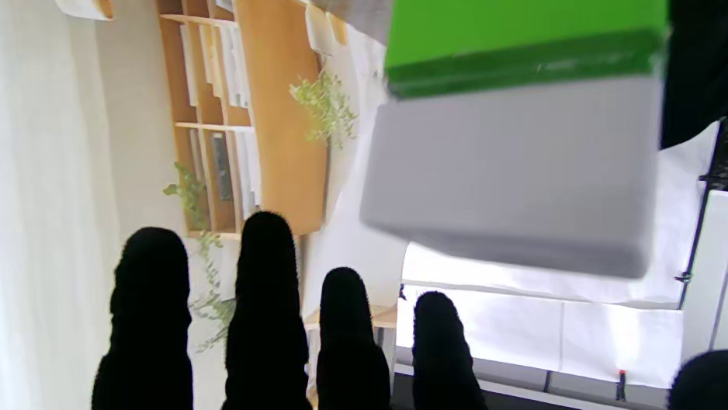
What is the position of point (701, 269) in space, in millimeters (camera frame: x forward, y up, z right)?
(3444, -530, 2787)

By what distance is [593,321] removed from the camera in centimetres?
162.1

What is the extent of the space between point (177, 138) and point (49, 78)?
0.375ft

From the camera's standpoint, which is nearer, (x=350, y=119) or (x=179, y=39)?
(x=179, y=39)

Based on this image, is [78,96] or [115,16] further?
[115,16]

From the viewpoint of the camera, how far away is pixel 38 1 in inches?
13.36

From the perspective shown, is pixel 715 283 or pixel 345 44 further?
pixel 715 283

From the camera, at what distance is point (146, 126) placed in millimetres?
401

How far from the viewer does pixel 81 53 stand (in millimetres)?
361

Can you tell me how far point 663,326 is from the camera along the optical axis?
1550 mm

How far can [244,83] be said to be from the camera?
518mm

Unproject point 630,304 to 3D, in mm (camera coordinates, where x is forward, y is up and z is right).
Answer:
(1593, -381, 1017)

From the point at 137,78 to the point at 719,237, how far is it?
438.8 cm

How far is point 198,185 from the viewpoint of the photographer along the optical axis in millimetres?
440

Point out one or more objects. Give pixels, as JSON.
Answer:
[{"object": "container", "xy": [515, 168]}]

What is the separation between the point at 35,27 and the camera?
0.33 metres

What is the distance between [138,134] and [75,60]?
2.95 inches

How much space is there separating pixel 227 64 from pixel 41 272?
294mm
